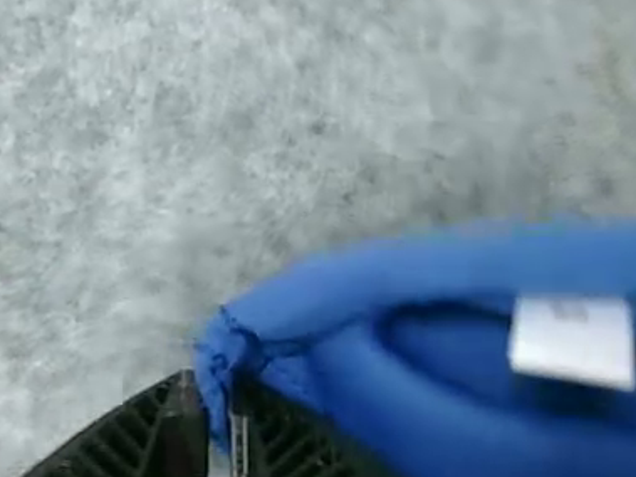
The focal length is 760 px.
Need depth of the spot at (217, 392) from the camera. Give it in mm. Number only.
118
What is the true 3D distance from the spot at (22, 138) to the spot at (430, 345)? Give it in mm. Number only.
71
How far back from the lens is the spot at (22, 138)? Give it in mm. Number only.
116
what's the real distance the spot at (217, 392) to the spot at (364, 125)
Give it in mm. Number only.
47
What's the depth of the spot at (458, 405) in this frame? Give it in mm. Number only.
117
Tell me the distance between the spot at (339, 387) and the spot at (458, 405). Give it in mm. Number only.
18
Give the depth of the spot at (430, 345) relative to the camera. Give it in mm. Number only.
119
